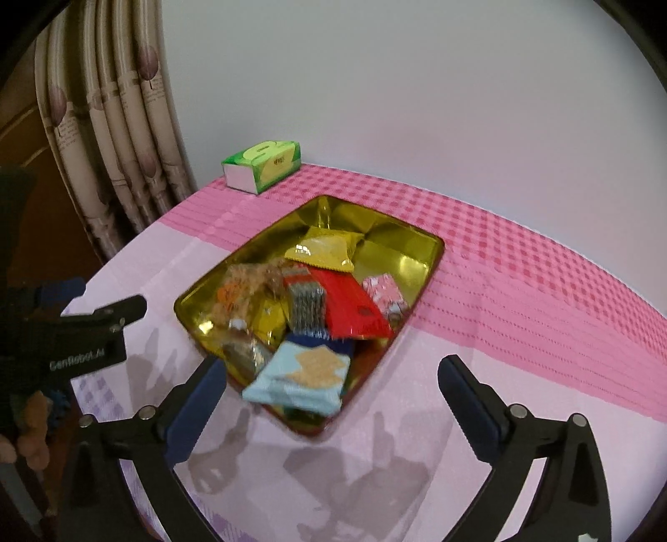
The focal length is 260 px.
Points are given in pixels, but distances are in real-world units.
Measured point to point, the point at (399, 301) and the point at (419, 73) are 37.4 cm apart.
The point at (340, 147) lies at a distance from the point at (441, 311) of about 38.2 cm.
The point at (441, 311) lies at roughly 25.7 cm from the camera.
